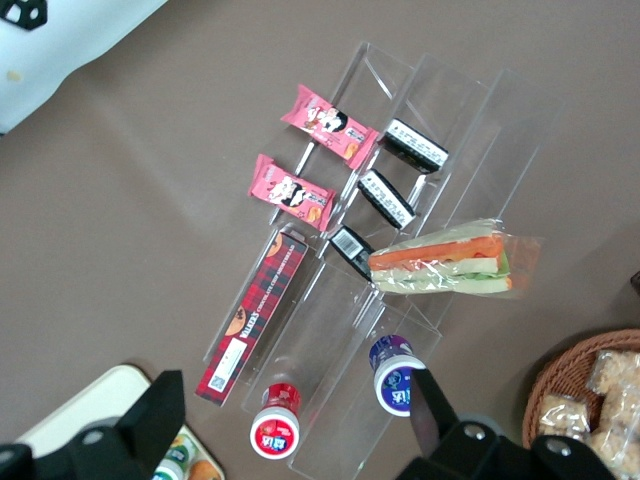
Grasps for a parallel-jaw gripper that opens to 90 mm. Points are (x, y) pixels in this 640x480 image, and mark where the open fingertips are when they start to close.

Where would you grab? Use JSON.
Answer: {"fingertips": [[468, 217], [472, 306]]}

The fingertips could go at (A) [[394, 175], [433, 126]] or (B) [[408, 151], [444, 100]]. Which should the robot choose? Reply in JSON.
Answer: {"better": "A", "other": "finger_hits_object"}

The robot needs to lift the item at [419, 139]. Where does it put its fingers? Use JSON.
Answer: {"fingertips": [[398, 166], [421, 130]]}

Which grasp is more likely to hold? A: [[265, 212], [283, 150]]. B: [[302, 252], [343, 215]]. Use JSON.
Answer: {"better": "A", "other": "slips"}

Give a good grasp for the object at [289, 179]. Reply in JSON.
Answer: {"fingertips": [[263, 208], [306, 171]]}

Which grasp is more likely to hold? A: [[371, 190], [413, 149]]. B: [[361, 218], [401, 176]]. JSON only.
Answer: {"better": "B", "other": "finger_hits_object"}

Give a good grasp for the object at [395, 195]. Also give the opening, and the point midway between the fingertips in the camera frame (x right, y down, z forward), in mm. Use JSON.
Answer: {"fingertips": [[366, 214], [398, 184]], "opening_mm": 52, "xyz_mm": [70, -49, 463]}

